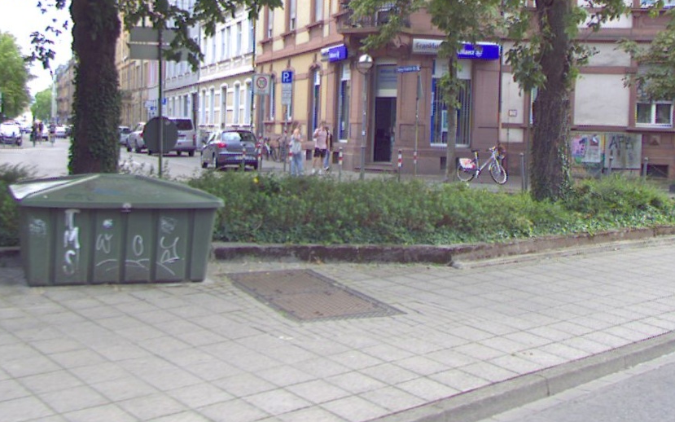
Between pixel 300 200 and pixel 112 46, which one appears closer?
pixel 300 200

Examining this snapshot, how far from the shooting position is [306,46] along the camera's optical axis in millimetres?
32536

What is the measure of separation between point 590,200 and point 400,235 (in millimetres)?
4443

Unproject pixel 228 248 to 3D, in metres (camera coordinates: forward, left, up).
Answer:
(8.03, 1.09, -0.36)

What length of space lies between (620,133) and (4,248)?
73.8ft

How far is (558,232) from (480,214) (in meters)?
1.33

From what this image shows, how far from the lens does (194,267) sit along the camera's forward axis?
7.05 meters

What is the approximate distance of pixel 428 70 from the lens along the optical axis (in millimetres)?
26447

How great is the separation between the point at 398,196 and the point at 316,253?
169 cm

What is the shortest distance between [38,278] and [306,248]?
9.02 ft

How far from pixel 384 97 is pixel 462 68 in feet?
18.2

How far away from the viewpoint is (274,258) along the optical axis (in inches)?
321

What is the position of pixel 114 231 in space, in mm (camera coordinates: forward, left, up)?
(6716, 1875, -165)

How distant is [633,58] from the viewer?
86.5 ft

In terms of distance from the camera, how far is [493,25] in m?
22.7

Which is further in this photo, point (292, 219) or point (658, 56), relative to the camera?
point (658, 56)

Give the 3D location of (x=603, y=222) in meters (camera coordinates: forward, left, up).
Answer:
(11.29, -3.63, -0.14)

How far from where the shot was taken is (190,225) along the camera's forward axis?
6.98 metres

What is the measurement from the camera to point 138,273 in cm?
684

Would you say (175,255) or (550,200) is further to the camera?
(550,200)

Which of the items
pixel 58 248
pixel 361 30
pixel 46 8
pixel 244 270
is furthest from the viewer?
pixel 361 30

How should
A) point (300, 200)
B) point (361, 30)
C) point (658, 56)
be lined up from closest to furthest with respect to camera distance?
1. point (300, 200)
2. point (658, 56)
3. point (361, 30)

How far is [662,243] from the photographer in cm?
1133
